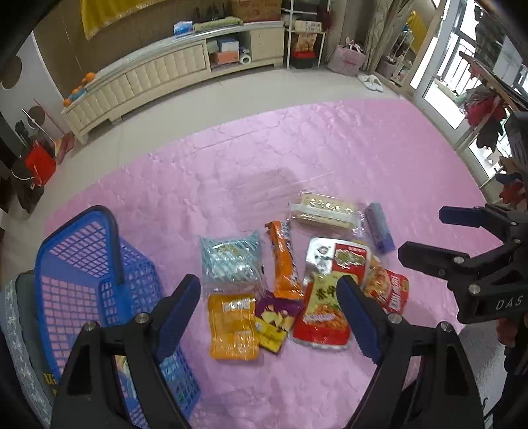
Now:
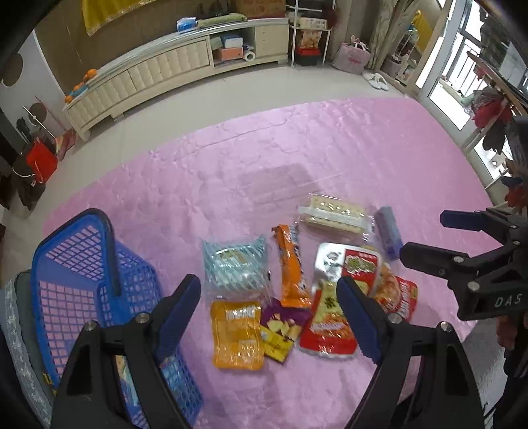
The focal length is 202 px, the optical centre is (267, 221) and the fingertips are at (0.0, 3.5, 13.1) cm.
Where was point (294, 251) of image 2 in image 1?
[286, 245]
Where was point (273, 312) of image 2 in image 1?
[267, 303]
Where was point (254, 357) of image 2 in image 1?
[249, 348]
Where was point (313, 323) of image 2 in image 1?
[305, 315]
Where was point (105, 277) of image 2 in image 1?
[108, 272]
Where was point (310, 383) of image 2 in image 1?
[304, 374]
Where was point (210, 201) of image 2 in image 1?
[207, 201]
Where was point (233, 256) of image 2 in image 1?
[228, 250]
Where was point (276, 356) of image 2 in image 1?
[270, 347]
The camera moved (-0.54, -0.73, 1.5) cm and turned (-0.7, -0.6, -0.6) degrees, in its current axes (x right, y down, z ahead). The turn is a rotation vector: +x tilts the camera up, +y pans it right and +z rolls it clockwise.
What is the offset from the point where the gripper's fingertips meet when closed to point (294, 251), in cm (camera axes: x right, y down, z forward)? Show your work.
In image 1: (286, 245)
Lens distortion: small
With the camera's turn undone = (286, 245) rotated by (0.7, 0.6, 0.6) degrees = (288, 243)
Parallax in y = 243 - 251 = -8 px, too small to triangulate
Depth: about 22.3 cm
Right of the camera = (x - centre x) * depth / focal length = (294 - 267) * 22.3 / 202 = 3.0 cm
Down from the camera = (y - centre y) * depth / focal length = (251 - 221) * 22.3 / 202 = 3.3 cm
From the fingertips = (right, down, depth) - fingertips = (3.0, 3.3, 22.3) - (0.0, 3.5, 13.1) = (3.0, -0.2, 9.2) cm
Between the fingers? no
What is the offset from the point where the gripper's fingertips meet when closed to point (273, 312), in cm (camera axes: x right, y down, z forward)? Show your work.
In image 1: (267, 303)
Lens distortion: too large to triangulate
Depth: about 20.9 cm
Right of the camera: about 0.7 cm
Down from the camera: about 10.1 cm
From the fingertips = (right, down, depth) - fingertips = (0.7, 10.1, 20.9) - (0.0, 3.5, 13.1) = (0.7, 6.6, 7.8) cm
Between the fingers? no
